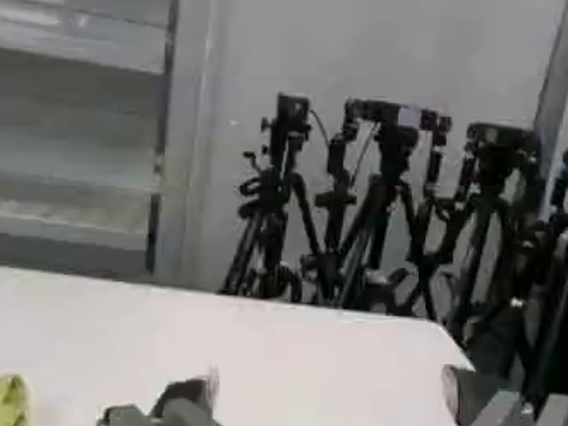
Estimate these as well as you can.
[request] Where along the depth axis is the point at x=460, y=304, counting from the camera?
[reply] 1.47 m
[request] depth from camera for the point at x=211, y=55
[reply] 1.72 m
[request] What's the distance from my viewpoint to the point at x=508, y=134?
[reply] 1.34 m
